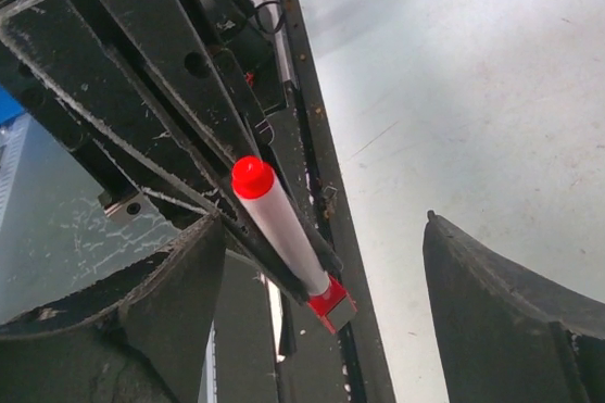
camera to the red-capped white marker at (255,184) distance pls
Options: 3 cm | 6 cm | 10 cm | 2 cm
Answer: 10 cm
